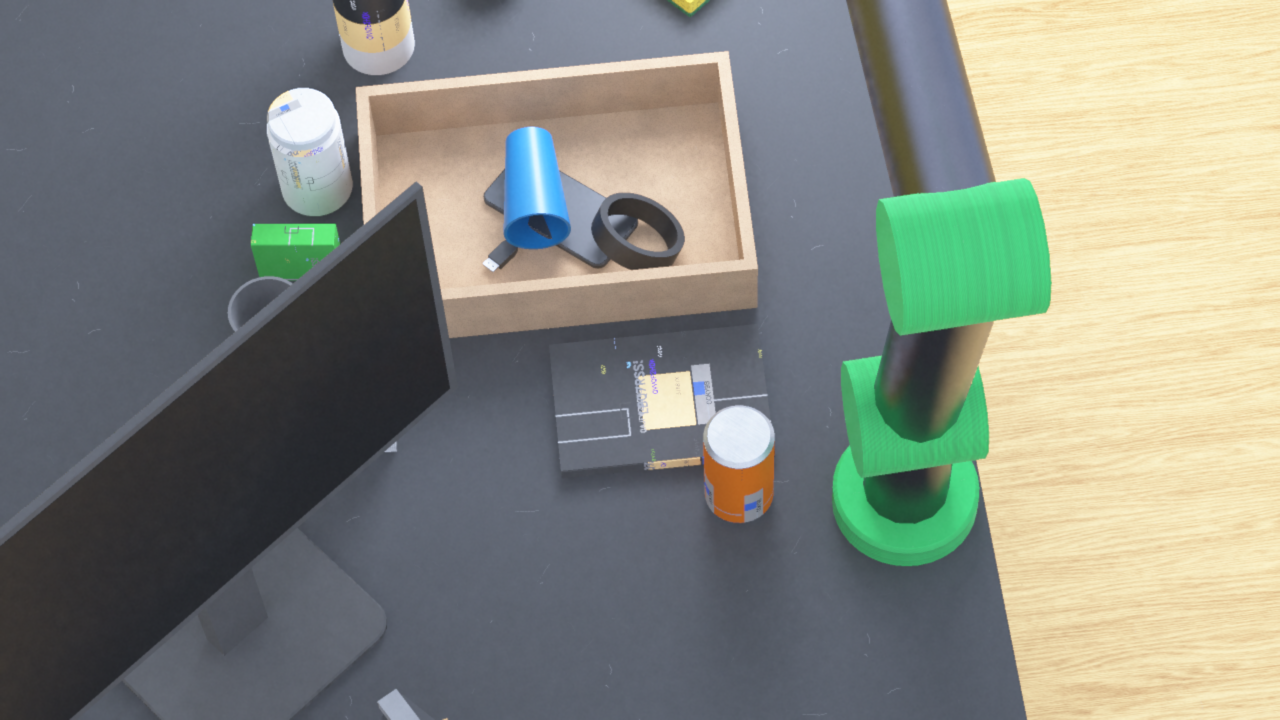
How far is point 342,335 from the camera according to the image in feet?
8.151

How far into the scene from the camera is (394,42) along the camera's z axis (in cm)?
303.4

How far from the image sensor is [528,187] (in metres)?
2.916

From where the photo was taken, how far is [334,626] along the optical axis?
2.751 meters

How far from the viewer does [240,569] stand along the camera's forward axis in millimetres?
2624

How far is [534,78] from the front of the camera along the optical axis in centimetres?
297.2

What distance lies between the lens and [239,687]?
2723 mm

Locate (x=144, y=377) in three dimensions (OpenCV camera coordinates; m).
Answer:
(-0.491, 0.017, 2.901)

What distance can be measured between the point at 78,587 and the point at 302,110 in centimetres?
65.3

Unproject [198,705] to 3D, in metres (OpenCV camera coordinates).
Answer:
(-0.409, 0.320, 2.716)

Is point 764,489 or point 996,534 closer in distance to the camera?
point 764,489

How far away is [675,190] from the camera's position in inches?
117.56

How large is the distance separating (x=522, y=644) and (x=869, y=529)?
34.3cm

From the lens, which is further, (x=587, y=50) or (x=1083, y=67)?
(x=1083, y=67)

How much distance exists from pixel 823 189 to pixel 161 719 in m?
0.853

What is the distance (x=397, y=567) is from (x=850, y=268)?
549mm

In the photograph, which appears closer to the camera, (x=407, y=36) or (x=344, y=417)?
(x=344, y=417)
